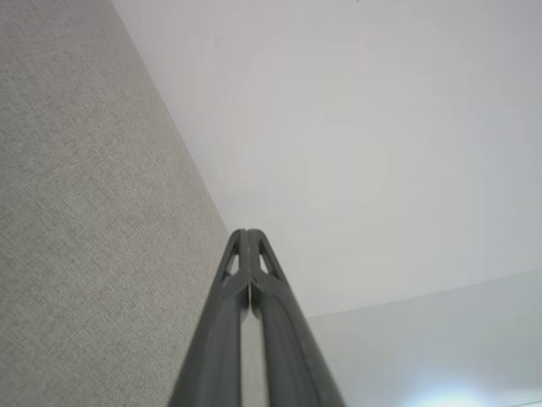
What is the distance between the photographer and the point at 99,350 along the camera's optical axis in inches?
6.60

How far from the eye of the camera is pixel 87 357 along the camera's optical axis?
16.0 centimetres

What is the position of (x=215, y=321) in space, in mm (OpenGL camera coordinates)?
(-12, -26, -60)

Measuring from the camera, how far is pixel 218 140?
590mm

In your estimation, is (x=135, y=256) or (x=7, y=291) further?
(x=135, y=256)

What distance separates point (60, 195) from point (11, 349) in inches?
3.56

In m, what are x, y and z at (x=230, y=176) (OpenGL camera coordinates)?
(-0.093, 0.064, -0.635)

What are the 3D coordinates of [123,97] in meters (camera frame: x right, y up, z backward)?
(-0.149, 0.108, -0.265)

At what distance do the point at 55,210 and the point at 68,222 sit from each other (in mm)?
11

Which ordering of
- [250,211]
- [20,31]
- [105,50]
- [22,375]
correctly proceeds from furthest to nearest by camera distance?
[250,211] > [105,50] > [20,31] > [22,375]

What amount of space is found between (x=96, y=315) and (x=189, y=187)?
191 mm

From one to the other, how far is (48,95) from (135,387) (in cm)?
21.5

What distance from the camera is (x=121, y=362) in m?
0.180

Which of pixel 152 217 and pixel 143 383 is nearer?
pixel 143 383

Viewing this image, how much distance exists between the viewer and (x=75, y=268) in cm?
16.7

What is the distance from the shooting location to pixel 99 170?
206mm

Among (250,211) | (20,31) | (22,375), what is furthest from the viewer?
(250,211)

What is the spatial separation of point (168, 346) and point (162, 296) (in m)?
0.040

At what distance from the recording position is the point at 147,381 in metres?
0.194

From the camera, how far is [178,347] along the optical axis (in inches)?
9.08

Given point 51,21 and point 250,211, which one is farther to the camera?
point 250,211

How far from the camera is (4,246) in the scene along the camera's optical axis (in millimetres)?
133

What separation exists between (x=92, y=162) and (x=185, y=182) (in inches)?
5.29
